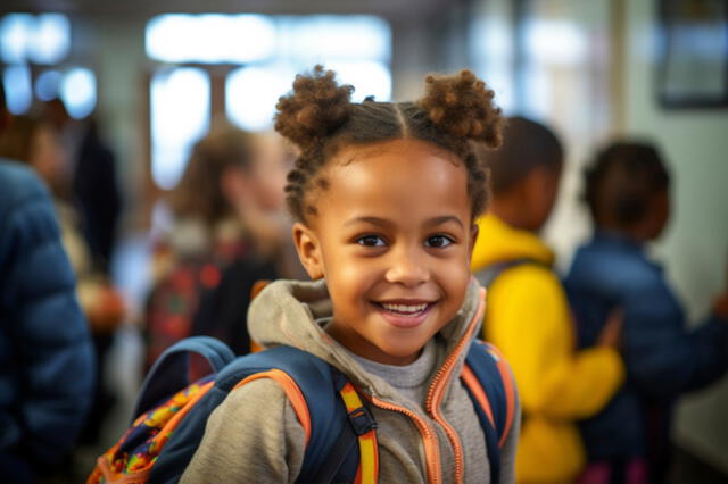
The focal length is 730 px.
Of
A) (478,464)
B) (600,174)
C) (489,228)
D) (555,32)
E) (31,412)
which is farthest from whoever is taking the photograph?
(555,32)

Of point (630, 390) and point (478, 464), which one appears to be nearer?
point (478, 464)

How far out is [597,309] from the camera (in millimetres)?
2145

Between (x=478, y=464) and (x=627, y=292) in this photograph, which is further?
(x=627, y=292)

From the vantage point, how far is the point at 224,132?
2637 mm

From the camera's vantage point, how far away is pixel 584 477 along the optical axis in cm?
201

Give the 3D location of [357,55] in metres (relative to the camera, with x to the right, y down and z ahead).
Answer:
(-0.11, -3.20, 12.52)

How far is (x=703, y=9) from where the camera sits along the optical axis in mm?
3119

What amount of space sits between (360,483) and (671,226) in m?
3.00

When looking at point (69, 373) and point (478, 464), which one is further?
point (69, 373)

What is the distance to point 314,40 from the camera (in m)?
12.4

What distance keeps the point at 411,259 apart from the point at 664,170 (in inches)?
66.0

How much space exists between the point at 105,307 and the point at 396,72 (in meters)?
9.87

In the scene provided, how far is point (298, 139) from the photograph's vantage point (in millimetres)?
983

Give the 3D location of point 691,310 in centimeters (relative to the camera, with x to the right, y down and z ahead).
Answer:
(150, 32, 336)

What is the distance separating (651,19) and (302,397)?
332cm

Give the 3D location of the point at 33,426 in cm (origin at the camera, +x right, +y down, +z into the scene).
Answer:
(-65, 37, 145)

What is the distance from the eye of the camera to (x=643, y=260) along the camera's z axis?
2186mm

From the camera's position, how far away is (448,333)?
1.07 meters

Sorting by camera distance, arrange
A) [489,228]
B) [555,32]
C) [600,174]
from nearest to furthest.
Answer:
[489,228]
[600,174]
[555,32]

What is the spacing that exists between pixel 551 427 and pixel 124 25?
12.5 meters

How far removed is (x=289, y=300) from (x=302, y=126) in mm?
236

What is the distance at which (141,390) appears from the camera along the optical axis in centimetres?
107
